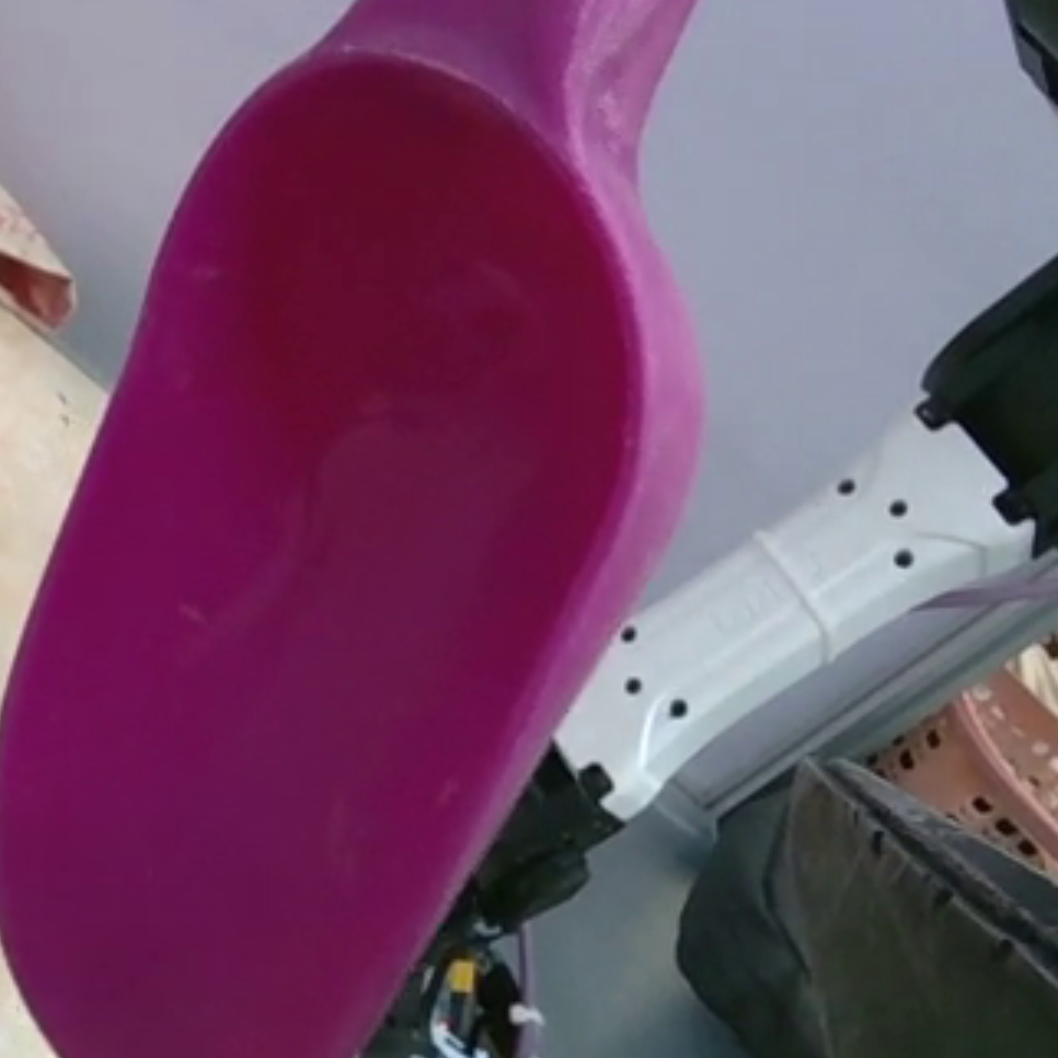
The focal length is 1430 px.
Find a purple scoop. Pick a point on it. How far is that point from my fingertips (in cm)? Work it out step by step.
Where the fingertips would meet: at (381, 792), depth ≈ 14.9 cm
Purple scoop: at (392, 461), depth ≈ 13.1 cm
Forward = object depth - fingertip depth = 13.1 - 14.9 = -1.8 cm
Right of the fingertips ≈ 0.1 cm
Down from the fingertips ≈ -3.3 cm
Total distance = √(forward² + right² + down²) = √((-1.8)² + 0.1² + (-3.3)²) = 3.8 cm
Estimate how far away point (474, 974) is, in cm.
69.5
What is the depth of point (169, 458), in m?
0.142
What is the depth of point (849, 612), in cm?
54.2
